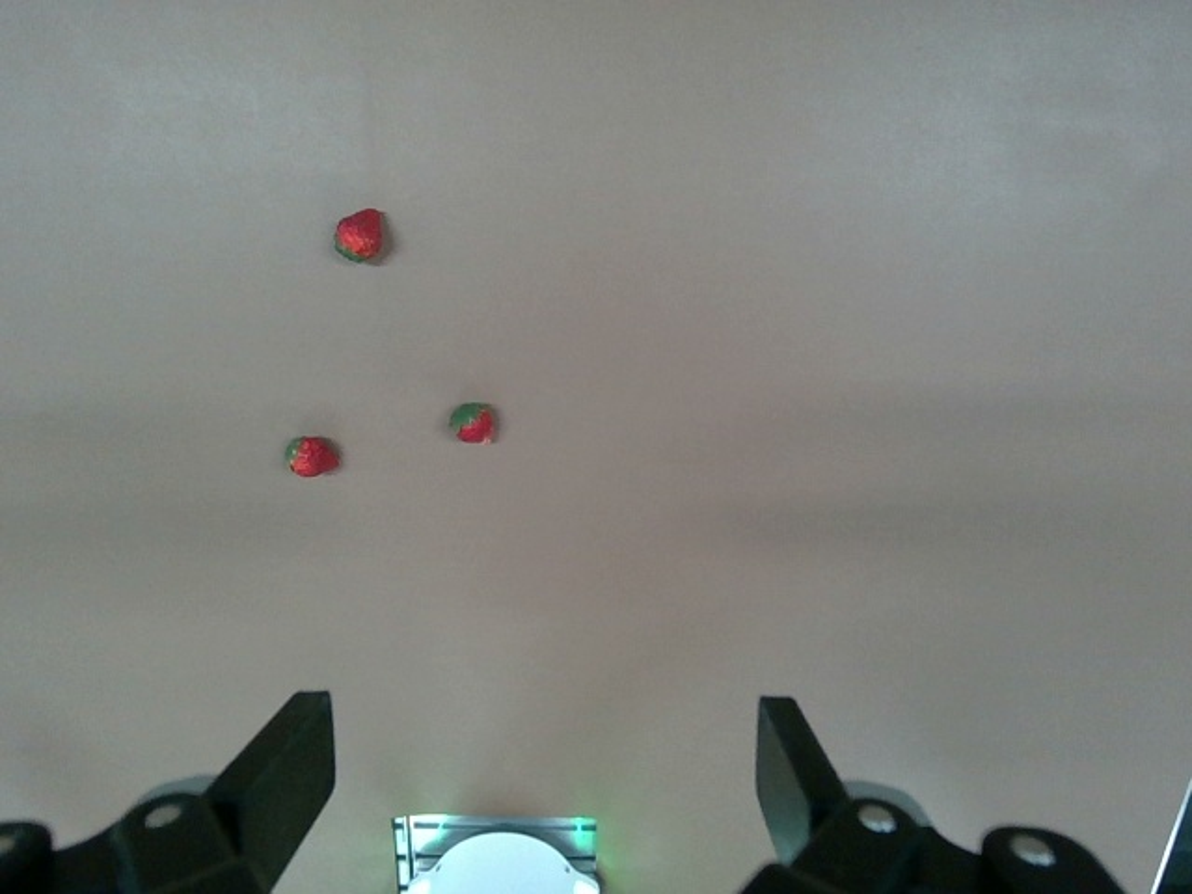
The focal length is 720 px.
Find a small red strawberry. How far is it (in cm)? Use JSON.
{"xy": [362, 231], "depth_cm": 50.3}
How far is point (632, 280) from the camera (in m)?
0.544
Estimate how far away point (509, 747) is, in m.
0.672
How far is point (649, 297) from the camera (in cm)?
54.8
